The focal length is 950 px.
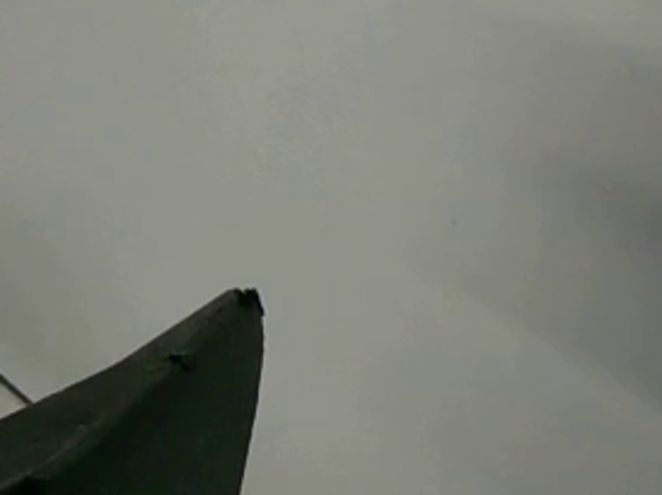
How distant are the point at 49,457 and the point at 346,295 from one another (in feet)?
0.87

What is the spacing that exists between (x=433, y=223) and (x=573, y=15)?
0.09 metres

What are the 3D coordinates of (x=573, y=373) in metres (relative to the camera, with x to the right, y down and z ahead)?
(0.076, 0.039, 0.292)

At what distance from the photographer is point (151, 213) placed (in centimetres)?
42.4

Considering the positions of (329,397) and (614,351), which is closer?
(614,351)

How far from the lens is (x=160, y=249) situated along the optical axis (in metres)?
0.42

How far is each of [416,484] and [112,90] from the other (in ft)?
0.70

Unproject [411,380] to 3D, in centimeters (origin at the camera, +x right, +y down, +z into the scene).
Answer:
(2.9, 4.6, 33.9)

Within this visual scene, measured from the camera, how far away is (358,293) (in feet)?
1.14

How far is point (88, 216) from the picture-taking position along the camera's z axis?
457mm

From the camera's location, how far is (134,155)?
16.72 inches

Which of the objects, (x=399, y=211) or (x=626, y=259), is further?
(x=399, y=211)

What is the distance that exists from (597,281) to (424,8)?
0.10 metres

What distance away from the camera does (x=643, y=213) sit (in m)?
0.27

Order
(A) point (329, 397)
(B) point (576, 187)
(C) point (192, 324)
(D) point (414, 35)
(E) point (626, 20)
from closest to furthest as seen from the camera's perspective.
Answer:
(C) point (192, 324)
(E) point (626, 20)
(B) point (576, 187)
(D) point (414, 35)
(A) point (329, 397)

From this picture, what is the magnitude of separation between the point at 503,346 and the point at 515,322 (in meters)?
0.01

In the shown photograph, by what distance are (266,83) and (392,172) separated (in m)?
0.07

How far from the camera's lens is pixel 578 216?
11.02 inches

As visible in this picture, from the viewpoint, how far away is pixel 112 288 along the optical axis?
45.3cm

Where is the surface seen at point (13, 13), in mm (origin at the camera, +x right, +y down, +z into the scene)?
(-147, -111, 470)

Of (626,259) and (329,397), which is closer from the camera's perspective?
(626,259)

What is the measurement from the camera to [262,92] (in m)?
0.36

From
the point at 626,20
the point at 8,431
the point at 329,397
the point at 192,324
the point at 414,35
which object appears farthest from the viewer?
the point at 329,397
